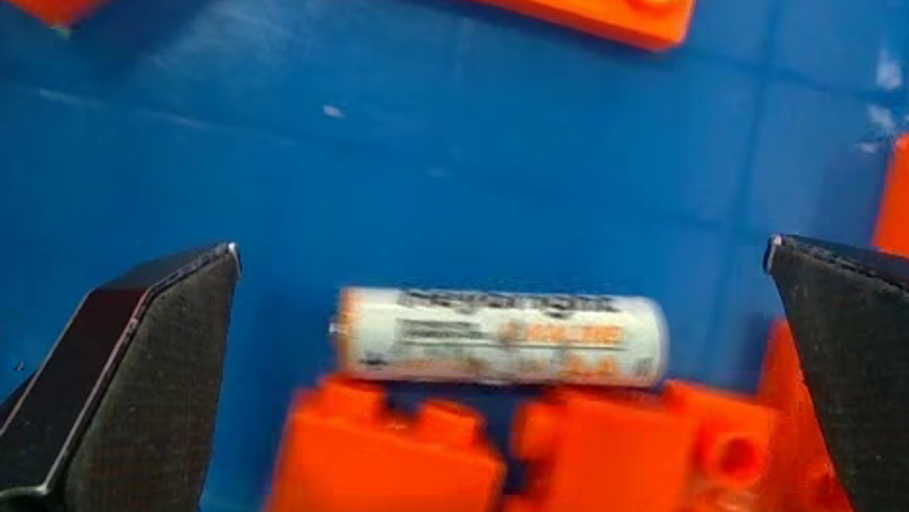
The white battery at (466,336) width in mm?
Maybe 13 millimeters.
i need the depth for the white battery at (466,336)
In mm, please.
Close to 111 millimeters.
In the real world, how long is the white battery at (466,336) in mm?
It's 49 millimeters long.
